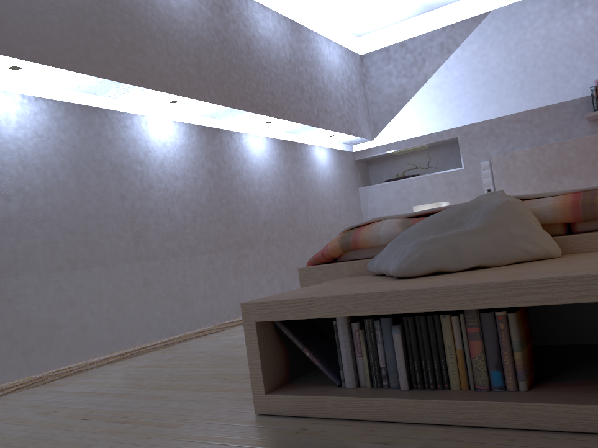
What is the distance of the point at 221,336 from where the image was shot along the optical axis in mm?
3135

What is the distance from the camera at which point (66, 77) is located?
2.56m

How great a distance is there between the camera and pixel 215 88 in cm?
336

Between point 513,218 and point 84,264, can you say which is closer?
point 513,218

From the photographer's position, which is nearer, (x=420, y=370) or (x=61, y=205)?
(x=420, y=370)

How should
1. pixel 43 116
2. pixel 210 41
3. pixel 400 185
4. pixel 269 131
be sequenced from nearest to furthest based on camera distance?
pixel 43 116
pixel 210 41
pixel 269 131
pixel 400 185

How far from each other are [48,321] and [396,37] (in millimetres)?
3971

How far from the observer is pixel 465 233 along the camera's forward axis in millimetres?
1583

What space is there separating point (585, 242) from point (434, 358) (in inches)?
26.5

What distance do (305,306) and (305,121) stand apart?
3.00 m

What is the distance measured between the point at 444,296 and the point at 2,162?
2044 millimetres

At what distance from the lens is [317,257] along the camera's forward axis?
221 cm

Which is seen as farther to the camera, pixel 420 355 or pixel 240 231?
pixel 240 231

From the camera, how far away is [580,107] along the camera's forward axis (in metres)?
4.32

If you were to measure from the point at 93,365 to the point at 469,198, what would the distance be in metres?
3.41

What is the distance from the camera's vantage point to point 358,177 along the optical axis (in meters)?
5.39

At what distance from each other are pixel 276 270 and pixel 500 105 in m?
2.37

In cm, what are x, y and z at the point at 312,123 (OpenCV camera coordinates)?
(10, -79, 430)

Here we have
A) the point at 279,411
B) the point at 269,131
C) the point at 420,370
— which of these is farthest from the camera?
the point at 269,131

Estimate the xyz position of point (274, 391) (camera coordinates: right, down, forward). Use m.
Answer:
(-0.07, 0.45, 1.49)

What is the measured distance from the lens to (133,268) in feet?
9.53

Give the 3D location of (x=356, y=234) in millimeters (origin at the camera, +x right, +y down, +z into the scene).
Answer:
(223, 40, 2133)

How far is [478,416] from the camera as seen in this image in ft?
3.84
